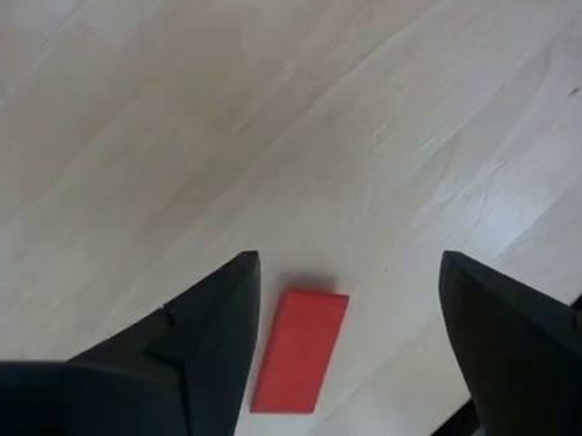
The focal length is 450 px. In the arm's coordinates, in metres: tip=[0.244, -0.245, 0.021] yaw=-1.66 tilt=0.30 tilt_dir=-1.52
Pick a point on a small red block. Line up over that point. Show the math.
Small red block: at (310, 312)
Spot straight below the gripper: (303, 229)
Offset right in the picture ≈ 0.001 m
Offset up in the picture ≈ -0.026 m
Picture right, in the arm's axes = (cos(yaw), sin(yaw)) = (cos(-1.66), sin(-1.66)) = (-0.089, -0.996)
Picture up, in the arm's axes = (-sin(yaw), cos(yaw)) = (0.996, -0.089)
Move = offset right * picture right + offset up * picture up = 0.001 * (-0.089, -0.996) + (-0.026) * (0.996, -0.089) = (-0.026, 0.001) m
New position = tip + move = (0.244, -0.245) + (-0.026, 0.001) = (0.218, -0.244) m
Distance to move = sqrt((-0.026)^2 + 0.001^2) = 0.026 m
Lined up before the move (within 0.02 m)? 0.026 >= 0.02, so no
